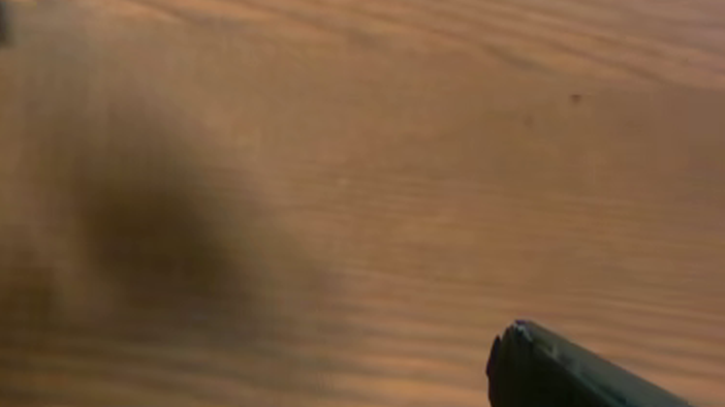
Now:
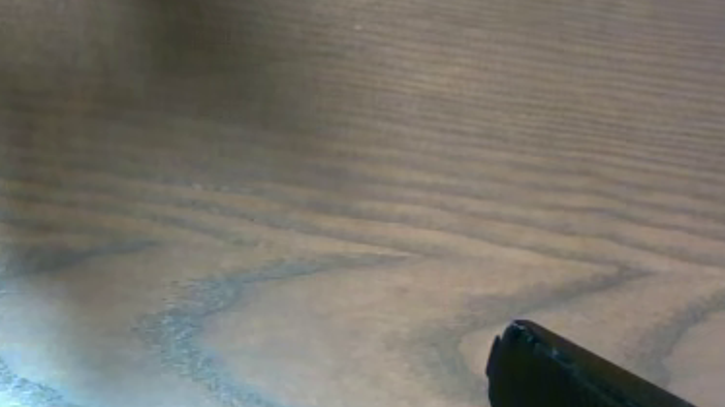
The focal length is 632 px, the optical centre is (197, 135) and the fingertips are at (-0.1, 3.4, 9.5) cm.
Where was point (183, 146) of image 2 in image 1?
[174, 305]
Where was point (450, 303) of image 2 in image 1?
out of view
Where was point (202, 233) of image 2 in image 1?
[201, 400]
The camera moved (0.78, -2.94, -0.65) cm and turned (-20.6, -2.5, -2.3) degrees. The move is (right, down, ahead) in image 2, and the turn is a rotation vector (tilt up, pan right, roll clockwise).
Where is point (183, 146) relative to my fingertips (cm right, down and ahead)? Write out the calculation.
In image 1: (174, 305)
Lens distortion: small
Corrected for the turn = (174, 305) rotated by (20.6, 2.5, 2.3) degrees = (200, 73)
Disparity in y = 73 − 146 = -73 px
Pixels from centre = 73 − 135 = -62 px
Depth = (focal length × move down − pixels from centre × move ahead) ÷ disparity = (632 × (-2.94) − (-62) × (-0.65)) ÷ (-73) = (-1858.08 − 40.3) ÷ (-73) = -1898.38 ÷ (-73) = 26.0 cm
Right of the camera = (x − centre x) × depth ÷ focal length = (183 − 197) × 26.0 ÷ 632 = -0.6 cm
Down from the camera = (y − centre y) × depth ÷ focal length = (146 − 135) × 26.0 ÷ 632 = 0.5 cm
Offset = (right, down, depth) − fingertips = (-0.6, 0.5, 26.0) − (-0.1, 3.4, 9.5) = (-0.5, -2.9, 16.5) cm
Between the fingers? no
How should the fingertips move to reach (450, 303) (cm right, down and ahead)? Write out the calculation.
In image 1: out of view, so can't triangulate
Estimated depth ≈ 26.0 cm
Right of the camera = (x − centre x) × depth ÷ focal length = (450 − 197) × 26.0 ÷ 632 = 10.4 cm
Down from the camera = (y − centre y) × depth ÷ focal length = (303 − 135) × 26.0 ÷ 632 = 6.9 cm
Offset = (right, down, depth) − fingertips = (10.4, 6.9, 26.0) − (-0.1, 3.4, 9.5) = (10.5, 3.5, 16.5) cm
Between the fingers? no
